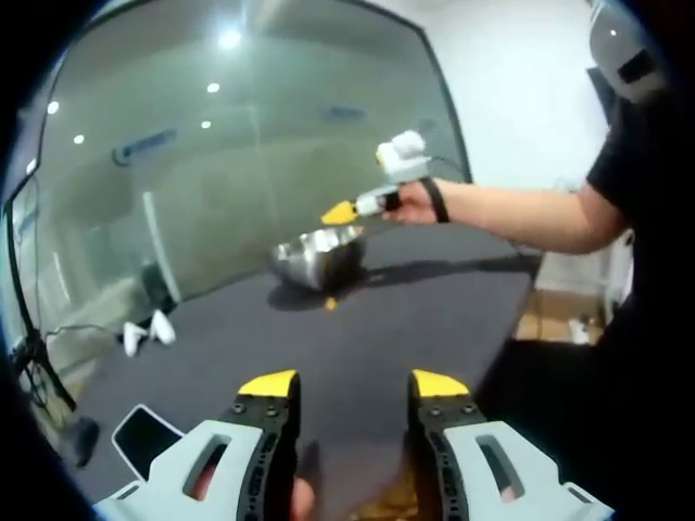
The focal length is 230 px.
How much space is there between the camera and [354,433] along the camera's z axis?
0.140 meters

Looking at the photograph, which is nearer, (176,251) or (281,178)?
(176,251)

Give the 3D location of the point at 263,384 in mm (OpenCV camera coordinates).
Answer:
(-44, 57, 92)

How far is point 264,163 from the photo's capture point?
681 millimetres

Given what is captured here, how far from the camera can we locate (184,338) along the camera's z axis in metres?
0.338

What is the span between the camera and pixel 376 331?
26.6 cm

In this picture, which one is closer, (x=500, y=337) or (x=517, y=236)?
(x=500, y=337)

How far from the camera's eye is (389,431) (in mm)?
137

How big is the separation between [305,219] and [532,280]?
715mm

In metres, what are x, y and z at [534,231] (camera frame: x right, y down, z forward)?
(0.260, -0.047, 0.258)

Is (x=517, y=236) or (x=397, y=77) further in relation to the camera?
(x=397, y=77)

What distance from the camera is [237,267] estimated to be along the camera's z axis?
0.684 meters

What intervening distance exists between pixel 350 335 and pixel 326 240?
0.915 feet

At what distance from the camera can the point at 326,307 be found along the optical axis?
1.156ft

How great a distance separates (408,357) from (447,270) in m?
0.214

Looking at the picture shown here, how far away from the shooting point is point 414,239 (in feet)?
2.023

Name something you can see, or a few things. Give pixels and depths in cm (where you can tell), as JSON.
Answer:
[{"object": "phone", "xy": [144, 436]}, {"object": "stainless steel bowl", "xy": [318, 258], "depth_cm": 34.8}]

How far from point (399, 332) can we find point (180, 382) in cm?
29.8
